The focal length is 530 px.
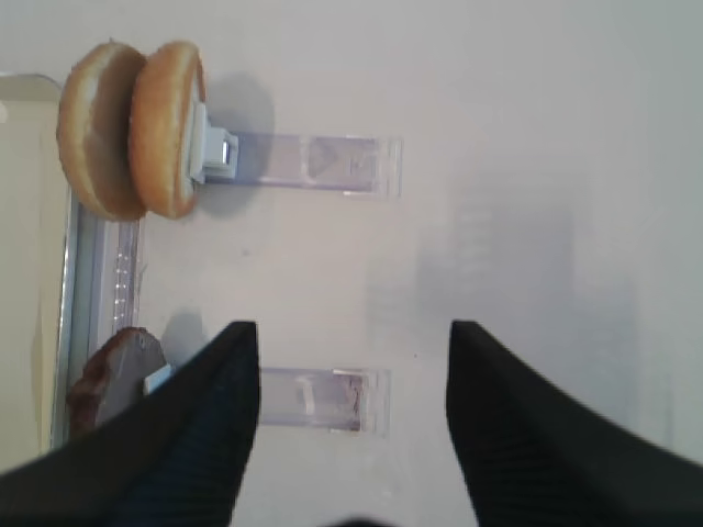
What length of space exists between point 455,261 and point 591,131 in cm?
11.9

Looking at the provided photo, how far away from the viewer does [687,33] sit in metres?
0.341

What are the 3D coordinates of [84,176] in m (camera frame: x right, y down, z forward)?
(-0.128, -0.033, 0.255)

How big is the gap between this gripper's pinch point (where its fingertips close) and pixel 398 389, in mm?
232

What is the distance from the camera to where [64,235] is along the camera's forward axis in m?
0.347

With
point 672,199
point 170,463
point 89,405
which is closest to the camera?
point 170,463

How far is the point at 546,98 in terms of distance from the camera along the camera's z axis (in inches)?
13.48

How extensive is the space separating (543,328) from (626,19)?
203 mm

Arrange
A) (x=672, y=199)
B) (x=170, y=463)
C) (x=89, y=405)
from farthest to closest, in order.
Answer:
(x=672, y=199), (x=89, y=405), (x=170, y=463)

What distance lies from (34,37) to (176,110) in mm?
178

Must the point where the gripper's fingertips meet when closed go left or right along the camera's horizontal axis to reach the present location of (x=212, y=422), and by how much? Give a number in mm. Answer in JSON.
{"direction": "left", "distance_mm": 23}

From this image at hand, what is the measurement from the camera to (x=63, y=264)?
0.347 m

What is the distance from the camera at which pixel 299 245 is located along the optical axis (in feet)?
1.134

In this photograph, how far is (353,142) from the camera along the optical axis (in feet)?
1.134

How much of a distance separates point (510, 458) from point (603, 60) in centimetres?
32.9

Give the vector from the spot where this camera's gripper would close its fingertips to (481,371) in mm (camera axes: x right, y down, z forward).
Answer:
(23, -3, -27)

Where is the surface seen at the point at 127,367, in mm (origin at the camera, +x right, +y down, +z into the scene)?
(-118, 63, 280)

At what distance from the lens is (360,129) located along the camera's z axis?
0.346 m

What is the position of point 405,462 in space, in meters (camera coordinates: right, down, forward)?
(0.032, 0.137, 0.342)

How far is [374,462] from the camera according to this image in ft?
1.124

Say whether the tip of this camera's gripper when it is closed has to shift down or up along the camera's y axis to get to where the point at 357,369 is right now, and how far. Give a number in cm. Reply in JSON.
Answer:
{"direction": "down", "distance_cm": 5.4}

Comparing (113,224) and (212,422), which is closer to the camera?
(212,422)

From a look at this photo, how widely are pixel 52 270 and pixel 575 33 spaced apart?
1.203 feet

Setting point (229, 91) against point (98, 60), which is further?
point (229, 91)

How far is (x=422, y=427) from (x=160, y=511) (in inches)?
11.71

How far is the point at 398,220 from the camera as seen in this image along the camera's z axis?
34.4 centimetres
